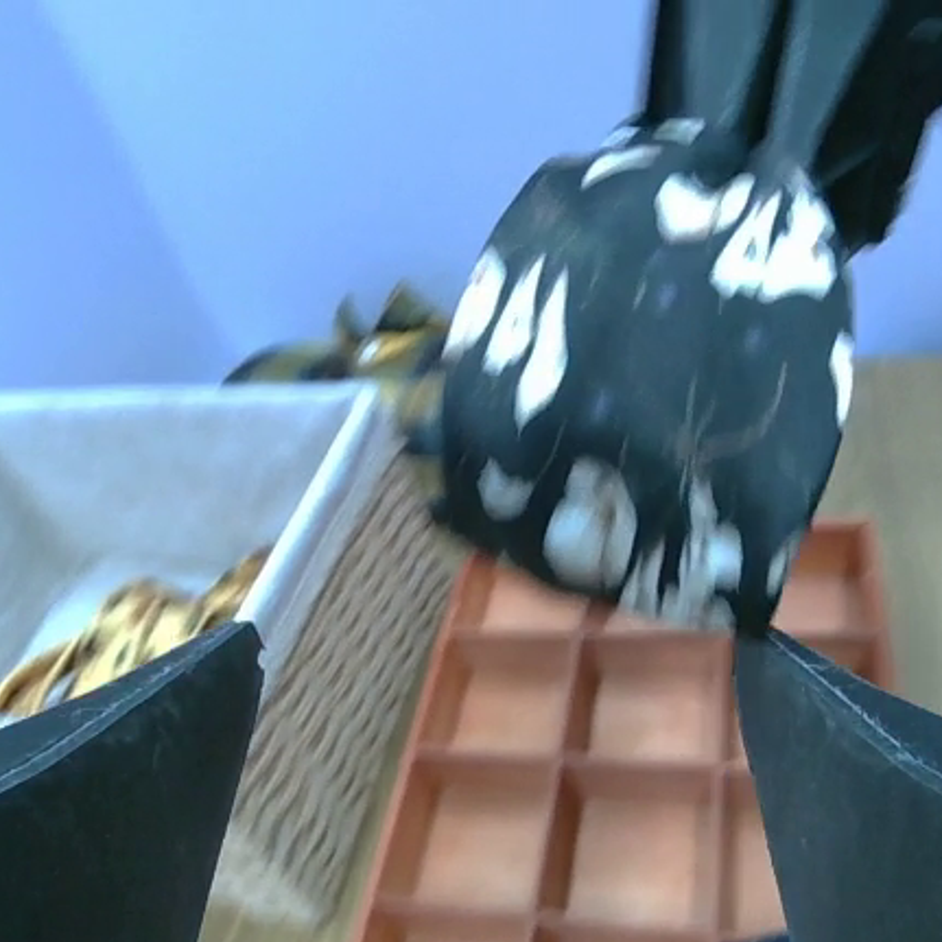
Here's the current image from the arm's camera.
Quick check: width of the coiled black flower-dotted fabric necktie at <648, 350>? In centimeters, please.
roughly 6.0 cm
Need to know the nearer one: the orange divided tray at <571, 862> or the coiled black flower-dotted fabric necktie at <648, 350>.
the coiled black flower-dotted fabric necktie
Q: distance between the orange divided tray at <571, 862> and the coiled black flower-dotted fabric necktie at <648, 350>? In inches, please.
roughly 15.6 in
